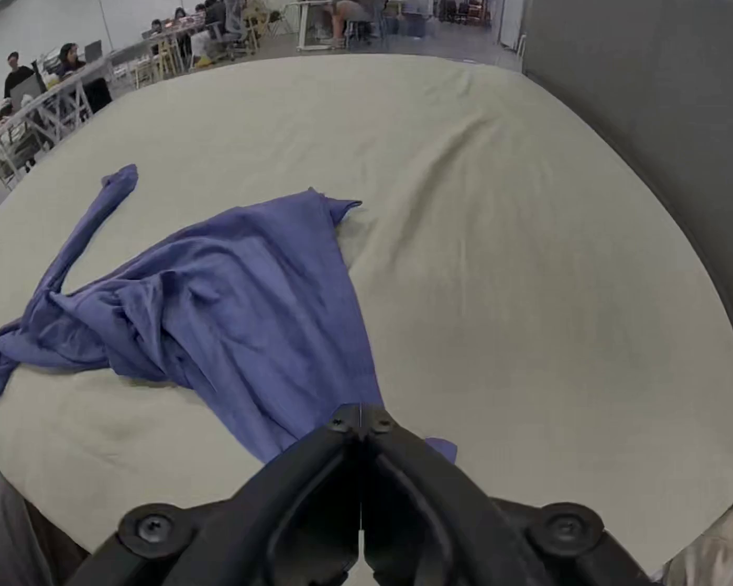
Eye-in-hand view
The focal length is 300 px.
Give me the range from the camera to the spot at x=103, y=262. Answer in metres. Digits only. 0.305
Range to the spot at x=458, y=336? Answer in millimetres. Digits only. 254
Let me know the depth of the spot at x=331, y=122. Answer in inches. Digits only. 19.8
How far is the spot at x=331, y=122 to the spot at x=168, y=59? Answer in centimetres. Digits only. 506.9
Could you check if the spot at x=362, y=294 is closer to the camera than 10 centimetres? No.
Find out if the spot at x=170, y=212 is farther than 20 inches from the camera No.
